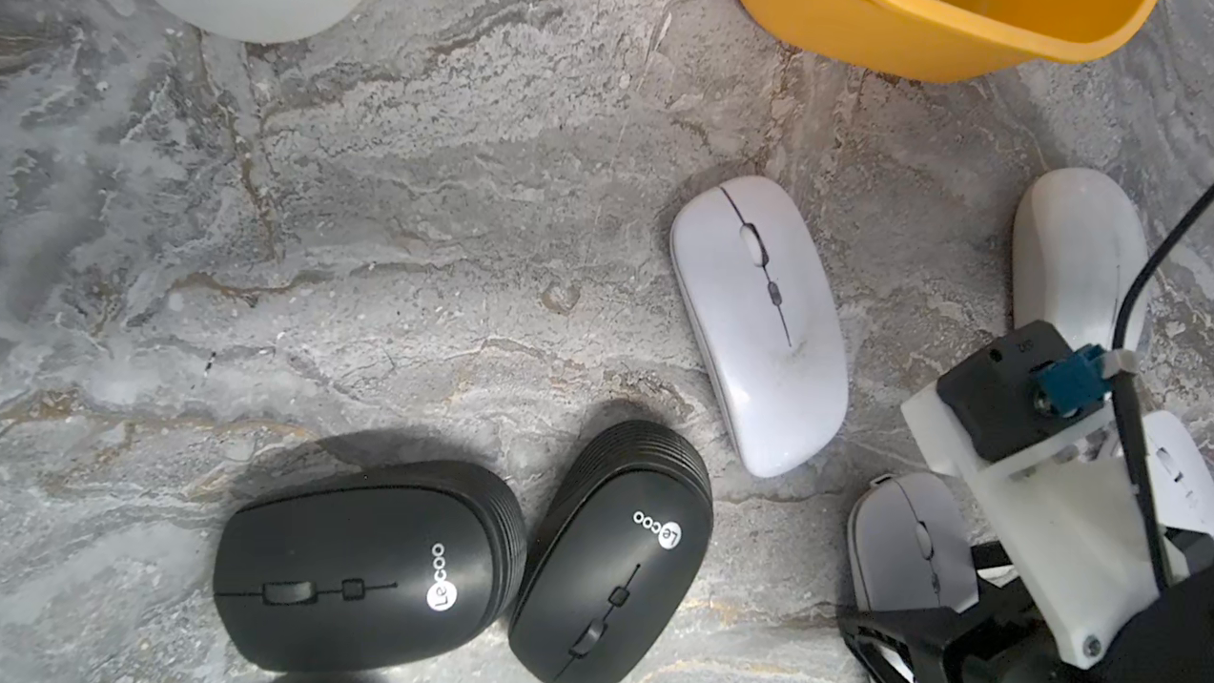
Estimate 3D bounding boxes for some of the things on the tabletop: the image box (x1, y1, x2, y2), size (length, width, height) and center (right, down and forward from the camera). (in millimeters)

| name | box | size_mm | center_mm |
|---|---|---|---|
| black computer mouse | [213, 462, 525, 672] | [93, 56, 32] | [-75, 68, 199] |

